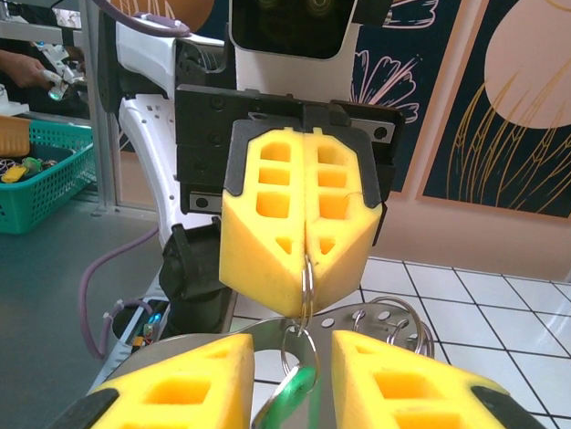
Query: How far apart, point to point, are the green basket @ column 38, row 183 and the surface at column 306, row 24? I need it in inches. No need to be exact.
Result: A string stretched from the green basket @ column 38, row 183 to the surface at column 306, row 24 would measure 23 inches.
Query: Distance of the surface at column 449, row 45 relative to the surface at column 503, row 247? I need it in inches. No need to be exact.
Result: The surface at column 503, row 247 and the surface at column 449, row 45 sit about 17 inches from each other.
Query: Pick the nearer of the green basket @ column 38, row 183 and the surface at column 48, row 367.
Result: From the camera's viewpoint, the closer of the green basket @ column 38, row 183 and the surface at column 48, row 367 is the surface at column 48, row 367.
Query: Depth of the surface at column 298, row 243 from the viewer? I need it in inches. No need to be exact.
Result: The surface at column 298, row 243 appears at a camera distance of 4 inches.
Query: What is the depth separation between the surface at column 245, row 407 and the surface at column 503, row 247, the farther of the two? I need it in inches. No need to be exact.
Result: How much farther the surface at column 503, row 247 is than the surface at column 245, row 407 from the camera: 27 inches.
